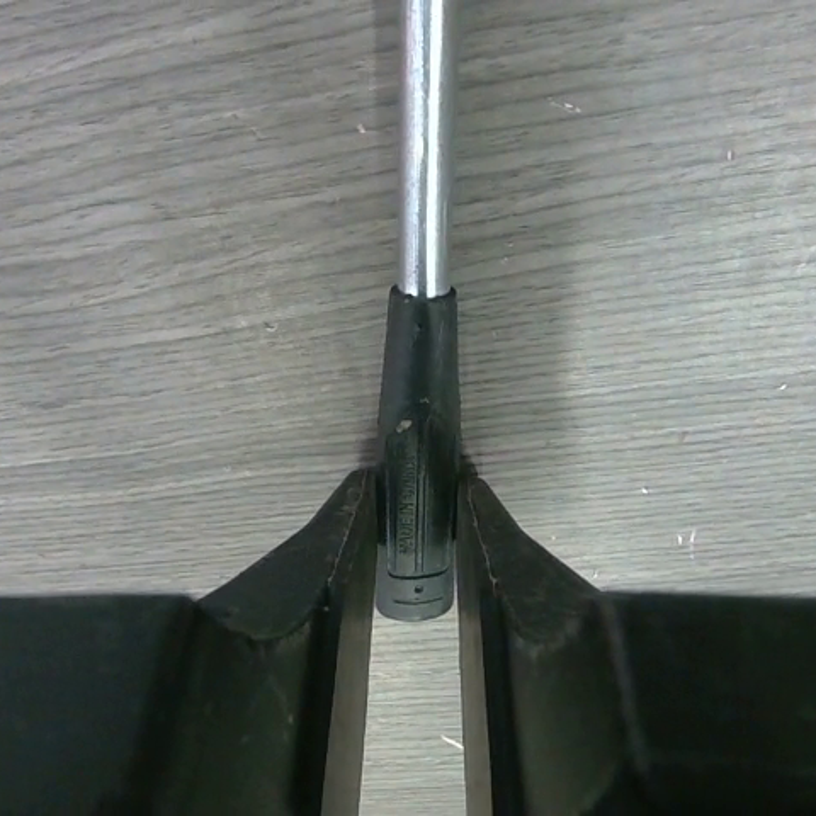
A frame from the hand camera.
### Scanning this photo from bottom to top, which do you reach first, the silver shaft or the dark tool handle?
The dark tool handle

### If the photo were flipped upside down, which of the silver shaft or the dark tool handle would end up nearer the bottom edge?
The silver shaft

